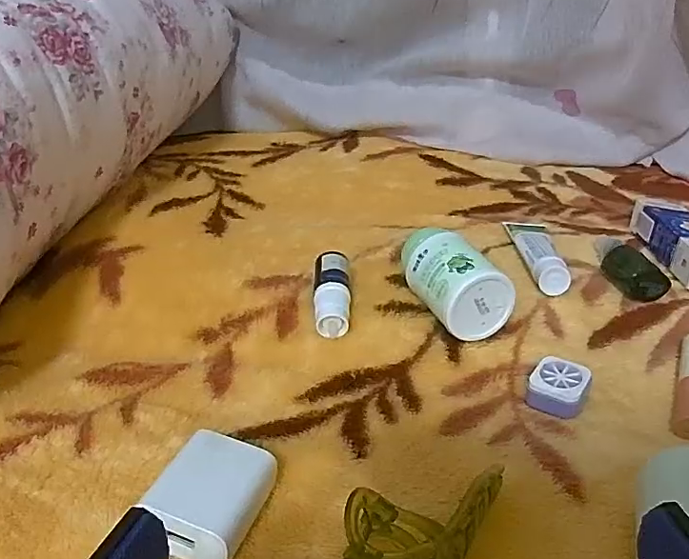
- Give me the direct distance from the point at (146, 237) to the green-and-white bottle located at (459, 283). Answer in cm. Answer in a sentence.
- The green-and-white bottle located at (459, 283) lies at a distance from the point at (146, 237) of about 25.0 cm.
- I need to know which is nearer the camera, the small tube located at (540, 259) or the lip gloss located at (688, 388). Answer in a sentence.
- Looking at the small tube located at (540, 259) and the lip gloss located at (688, 388), the camera sits closer to the lip gloss.
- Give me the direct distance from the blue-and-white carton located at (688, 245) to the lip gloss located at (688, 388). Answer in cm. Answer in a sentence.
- The distance from the blue-and-white carton located at (688, 245) to the lip gloss located at (688, 388) is 14.5 cm.
